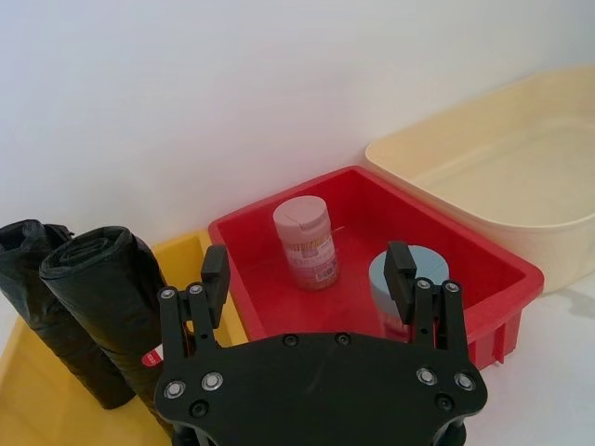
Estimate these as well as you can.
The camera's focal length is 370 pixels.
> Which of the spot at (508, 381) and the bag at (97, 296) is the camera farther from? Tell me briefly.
That's the spot at (508, 381).
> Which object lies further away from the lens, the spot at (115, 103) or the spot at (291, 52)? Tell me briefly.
It would be the spot at (291, 52).
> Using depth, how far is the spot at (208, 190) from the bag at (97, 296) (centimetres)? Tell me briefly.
Roughly 21 centimeters.
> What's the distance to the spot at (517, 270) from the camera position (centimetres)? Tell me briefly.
Roughly 25 centimeters from the viewpoint.
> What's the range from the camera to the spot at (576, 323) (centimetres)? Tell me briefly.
Close to 29 centimeters.
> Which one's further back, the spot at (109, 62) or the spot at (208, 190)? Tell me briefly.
Farther: the spot at (208, 190)
